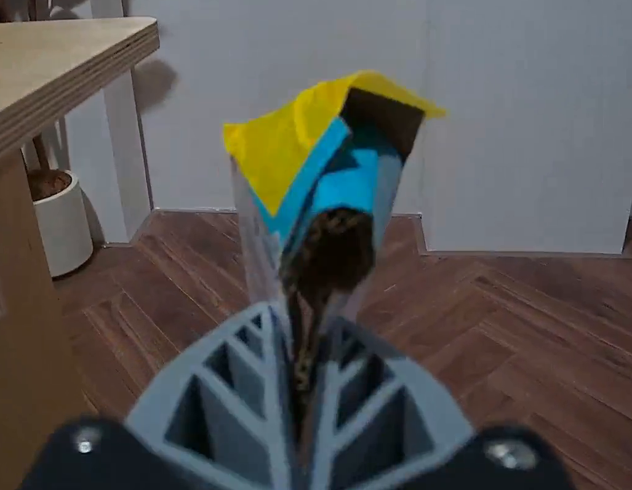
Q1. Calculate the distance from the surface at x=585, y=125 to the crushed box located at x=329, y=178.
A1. The Euclidean distance from the surface at x=585, y=125 to the crushed box located at x=329, y=178 measures 143.1 centimetres.

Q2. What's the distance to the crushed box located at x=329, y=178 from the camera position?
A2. From where the picture was taken, the crushed box located at x=329, y=178 is about 8.0 centimetres away.

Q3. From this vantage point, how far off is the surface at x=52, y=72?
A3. The surface at x=52, y=72 is at a depth of 26.4 centimetres.

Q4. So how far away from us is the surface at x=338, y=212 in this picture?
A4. The camera depth at the surface at x=338, y=212 is 8.0 centimetres.

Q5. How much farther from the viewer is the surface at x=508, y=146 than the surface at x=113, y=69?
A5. The surface at x=508, y=146 is more remote from the camera than the surface at x=113, y=69 by 108.1 centimetres.

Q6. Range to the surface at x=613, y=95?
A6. From the viewpoint of this photo, the surface at x=613, y=95 is 130.2 centimetres away.

